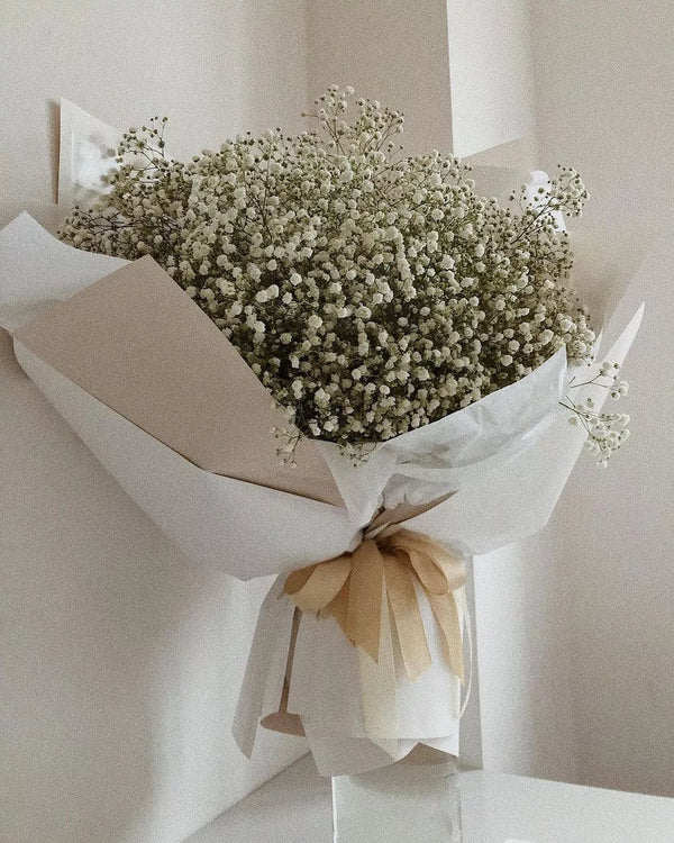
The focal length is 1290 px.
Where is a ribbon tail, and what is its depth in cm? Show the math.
Location: (380, 689)
Opposite edges: (382, 595), (384, 751)
Span in the image = sqrt((384 - 382)**2 + (751 - 595)**2) = 156 px
Actual span ~ 11.8 cm
Distance from the camera = focal length * actual span / span in the image = 1290 * 11.8 / 156 = 97.6 cm
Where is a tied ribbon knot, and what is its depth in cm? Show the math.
Location: (393, 585)
Opposite edges: (290, 573), (458, 616)
Span in the image = sqrt((458 - 290)**2 + (616 - 573)**2) = 173 px
Actual span ~ 13.5 cm
Distance from the camera = focal length * actual span / span in the image = 1290 * 13.5 / 173 = 100.7 cm
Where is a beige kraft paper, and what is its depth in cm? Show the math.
Location: (174, 378)
Opposite edges: (69, 299), (340, 504)
Span in the image = sqrt((340 - 69)**2 + (504 - 299)**2) = 340 px
Actual span ~ 23.4 cm
Distance from the camera = focal length * actual span / span in the image = 1290 * 23.4 / 340 = 88.8 cm
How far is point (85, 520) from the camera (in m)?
1.029
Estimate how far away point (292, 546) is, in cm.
95.8
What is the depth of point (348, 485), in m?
0.913
